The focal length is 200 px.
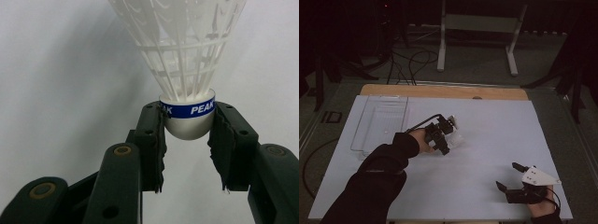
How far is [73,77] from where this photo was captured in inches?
6.01

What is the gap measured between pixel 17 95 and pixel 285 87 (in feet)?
0.683

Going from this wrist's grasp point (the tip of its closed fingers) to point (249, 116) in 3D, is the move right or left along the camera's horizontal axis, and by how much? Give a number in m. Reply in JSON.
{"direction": "right", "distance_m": 0.062}

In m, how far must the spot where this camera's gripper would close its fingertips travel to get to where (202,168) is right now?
0.069

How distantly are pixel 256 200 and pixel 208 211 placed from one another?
0.386 ft

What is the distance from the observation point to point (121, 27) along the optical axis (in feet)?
0.495

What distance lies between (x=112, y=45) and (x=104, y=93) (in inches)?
1.42

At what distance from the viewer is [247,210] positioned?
16.9 cm

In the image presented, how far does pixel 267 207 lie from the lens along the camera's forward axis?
0.197 feet

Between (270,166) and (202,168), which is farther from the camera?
(202,168)

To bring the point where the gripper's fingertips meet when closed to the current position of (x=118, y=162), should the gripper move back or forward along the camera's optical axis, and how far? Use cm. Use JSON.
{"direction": "back", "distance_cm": 4.8}

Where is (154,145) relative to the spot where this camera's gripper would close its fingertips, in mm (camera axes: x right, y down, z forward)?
(-18, 4, -38)

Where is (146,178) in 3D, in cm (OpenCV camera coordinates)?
(-0.1, 2.4, 7.4)

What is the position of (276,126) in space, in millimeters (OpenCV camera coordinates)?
(109, 12, 163)

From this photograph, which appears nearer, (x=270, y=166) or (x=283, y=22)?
(x=270, y=166)

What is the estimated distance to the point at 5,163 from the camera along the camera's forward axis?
0.156m

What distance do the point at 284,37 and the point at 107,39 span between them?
141 mm

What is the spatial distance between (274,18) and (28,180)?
0.751 feet

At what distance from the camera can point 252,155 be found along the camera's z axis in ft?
0.229

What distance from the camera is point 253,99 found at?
16.0cm

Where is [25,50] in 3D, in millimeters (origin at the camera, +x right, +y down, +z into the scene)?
(-86, -43, 150)

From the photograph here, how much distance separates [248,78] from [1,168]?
199 mm

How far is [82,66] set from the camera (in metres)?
0.152

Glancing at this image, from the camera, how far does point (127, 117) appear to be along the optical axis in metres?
0.157
